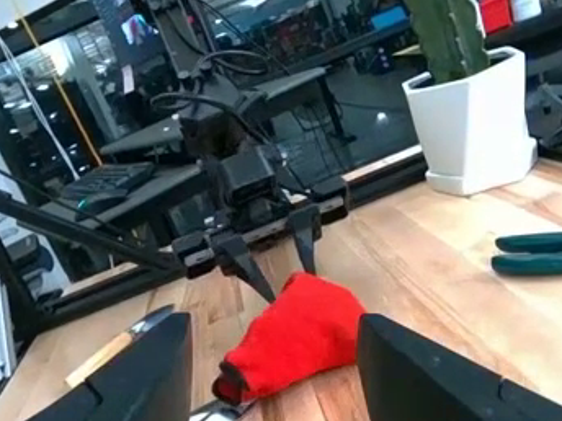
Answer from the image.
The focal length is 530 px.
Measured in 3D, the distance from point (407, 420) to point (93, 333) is 66cm.
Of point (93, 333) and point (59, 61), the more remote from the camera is point (59, 61).
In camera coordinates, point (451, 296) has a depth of 47cm.
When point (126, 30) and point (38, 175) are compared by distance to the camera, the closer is point (126, 30).
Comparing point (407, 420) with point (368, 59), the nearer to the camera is point (407, 420).
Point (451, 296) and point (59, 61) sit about 357cm from each other.
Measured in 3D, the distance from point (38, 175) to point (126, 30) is 249cm.
